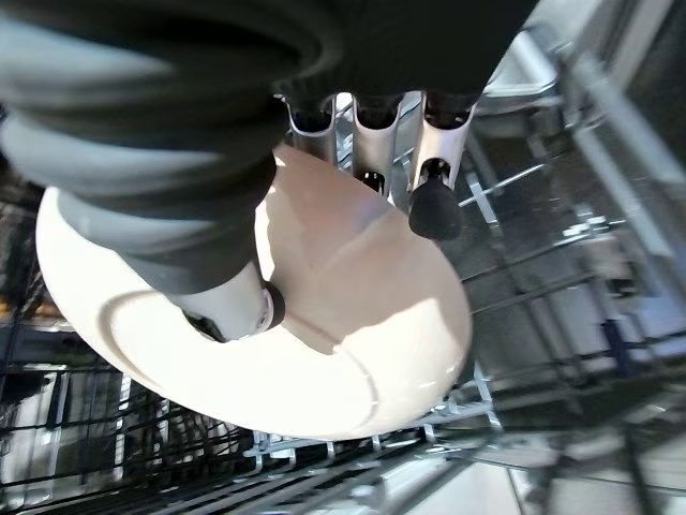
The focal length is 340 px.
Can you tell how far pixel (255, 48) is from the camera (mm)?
47 mm
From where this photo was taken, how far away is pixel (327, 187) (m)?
0.12 m
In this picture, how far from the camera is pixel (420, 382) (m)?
0.12 m
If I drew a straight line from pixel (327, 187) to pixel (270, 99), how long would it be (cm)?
6 cm
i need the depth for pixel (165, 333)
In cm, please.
15 cm
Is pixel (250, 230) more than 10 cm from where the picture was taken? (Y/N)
N
